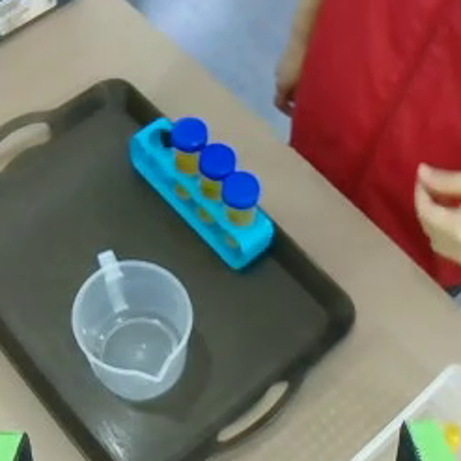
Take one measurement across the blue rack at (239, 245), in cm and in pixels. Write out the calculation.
Real span ≈ 17.6 cm
Edges: (138, 132), (259, 253)
Apparent span = sqrt((259 - 138)^2 + (253 - 132)^2) = 171 px
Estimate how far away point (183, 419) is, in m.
0.610
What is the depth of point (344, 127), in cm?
72.5
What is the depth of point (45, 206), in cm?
70.0
